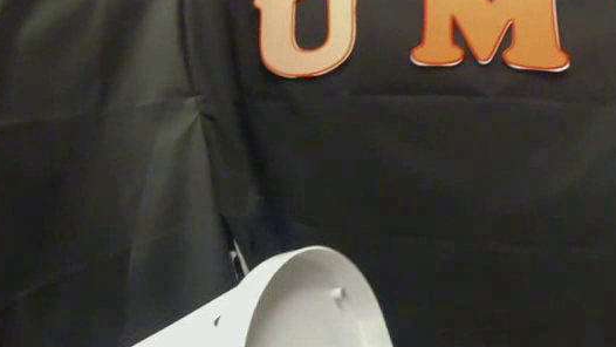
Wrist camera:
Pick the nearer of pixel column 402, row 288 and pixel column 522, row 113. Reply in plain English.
Pixel column 522, row 113, I think.
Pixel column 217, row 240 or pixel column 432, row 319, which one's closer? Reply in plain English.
Closer: pixel column 432, row 319
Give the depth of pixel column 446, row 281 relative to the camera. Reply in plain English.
Roughly 1051 millimetres.
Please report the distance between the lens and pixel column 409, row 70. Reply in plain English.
Depth: 1016 millimetres.
